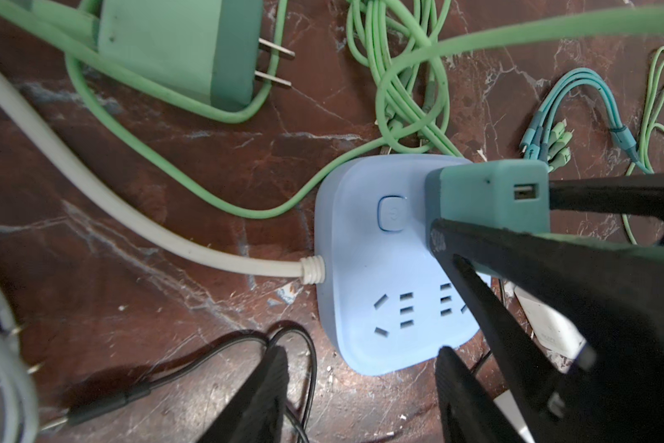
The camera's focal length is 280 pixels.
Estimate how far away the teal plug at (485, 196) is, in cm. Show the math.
Real span ~ 4.9 cm
Opposite edges: (425, 197), (548, 196)
Span in the image = sqrt((548 - 425)**2 + (197 - 196)**2) = 123 px
Depth = focal length * real span / span in the image = 280 * 4.9 / 123 = 11.2 cm
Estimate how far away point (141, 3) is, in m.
0.092
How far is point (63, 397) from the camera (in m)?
0.105
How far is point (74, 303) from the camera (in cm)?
10.5
